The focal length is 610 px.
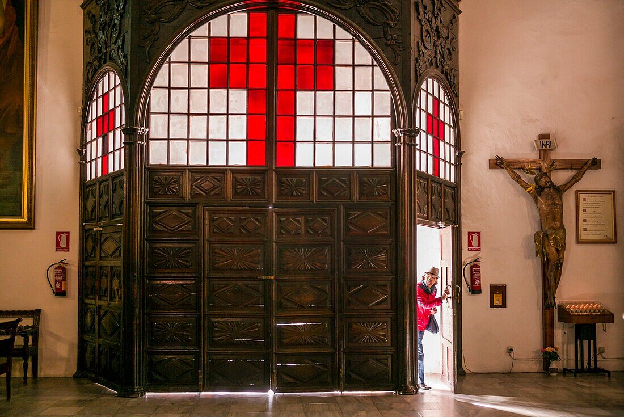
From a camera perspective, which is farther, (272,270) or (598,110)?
(598,110)

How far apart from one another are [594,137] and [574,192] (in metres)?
0.92

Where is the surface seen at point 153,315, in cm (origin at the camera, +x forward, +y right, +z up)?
(764, -198, -134)

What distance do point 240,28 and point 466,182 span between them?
4084 millimetres

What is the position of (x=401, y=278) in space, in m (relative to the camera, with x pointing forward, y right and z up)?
(7.67, 1.12, -0.88)

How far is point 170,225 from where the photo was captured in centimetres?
772

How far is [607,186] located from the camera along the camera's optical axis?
9500mm

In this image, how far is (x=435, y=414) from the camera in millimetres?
6734

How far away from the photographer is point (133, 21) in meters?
7.71

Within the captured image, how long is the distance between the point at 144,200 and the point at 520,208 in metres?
5.56

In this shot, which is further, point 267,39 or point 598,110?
point 598,110

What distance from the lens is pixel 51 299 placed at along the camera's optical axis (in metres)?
8.82

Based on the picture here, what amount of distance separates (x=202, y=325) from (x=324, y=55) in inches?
148

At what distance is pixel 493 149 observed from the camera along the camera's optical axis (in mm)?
9430

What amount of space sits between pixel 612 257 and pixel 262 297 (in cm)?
552

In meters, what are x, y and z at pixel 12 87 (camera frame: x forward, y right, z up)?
(8.94, -4.36, 1.76)

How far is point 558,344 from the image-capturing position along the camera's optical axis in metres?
9.26

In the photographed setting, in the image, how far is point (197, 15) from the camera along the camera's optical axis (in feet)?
25.3

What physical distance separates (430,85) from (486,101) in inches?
54.4

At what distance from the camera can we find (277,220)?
7738 millimetres

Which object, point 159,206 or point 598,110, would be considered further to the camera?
point 598,110
